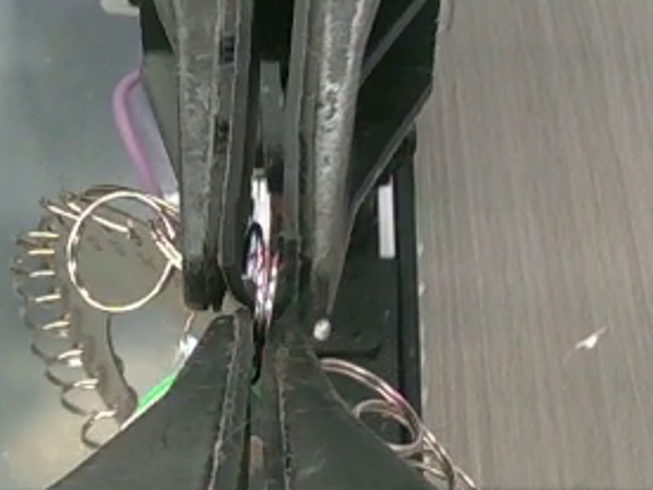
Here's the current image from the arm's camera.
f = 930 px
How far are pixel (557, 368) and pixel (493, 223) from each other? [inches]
Straight line: 4.1 inches.
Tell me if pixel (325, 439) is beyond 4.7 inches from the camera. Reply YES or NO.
NO
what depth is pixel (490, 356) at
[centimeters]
It's about 55.0 centimeters away.
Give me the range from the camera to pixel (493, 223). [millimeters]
Maybe 598 millimeters.
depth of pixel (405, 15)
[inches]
7.2 inches from the camera.
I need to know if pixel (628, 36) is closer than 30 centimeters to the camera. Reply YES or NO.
NO
